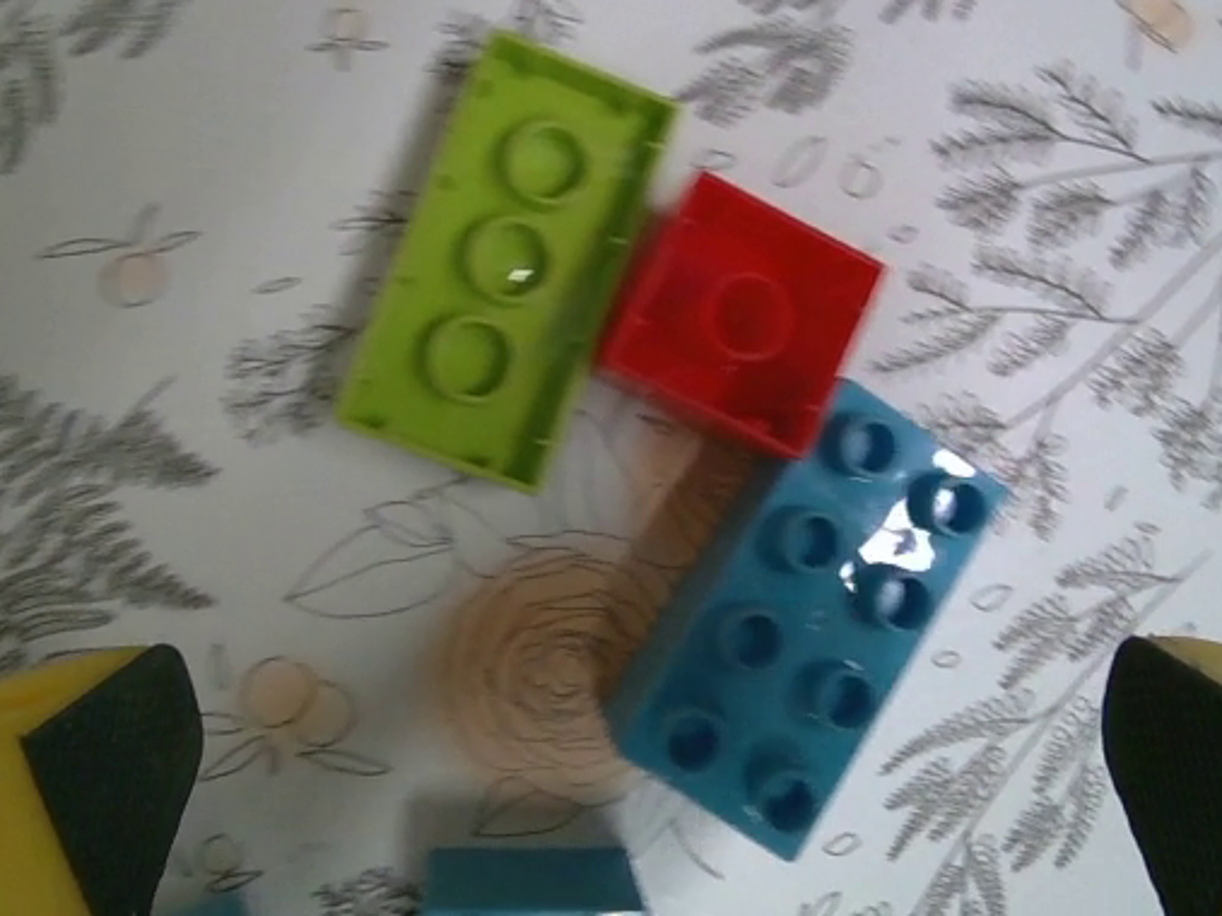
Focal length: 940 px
**Question:** With the camera looking straight north, which compass direction, east or west, leads from the blue brick at (813, 613) toward the lime brick at (507, 259)?
**Answer:** west

**Question:** If a scanner moves across this frame right to left, which of the red brick at (741, 314) or the lime brick at (507, 259) gets scanned earlier?
**Answer:** the red brick

**Question:** Sorting the blue brick at (813, 613) and the red brick at (741, 314) by pixel row counted from the top, largest first, which ends up first in the list: the blue brick at (813, 613) or the red brick at (741, 314)?
**Answer:** the blue brick

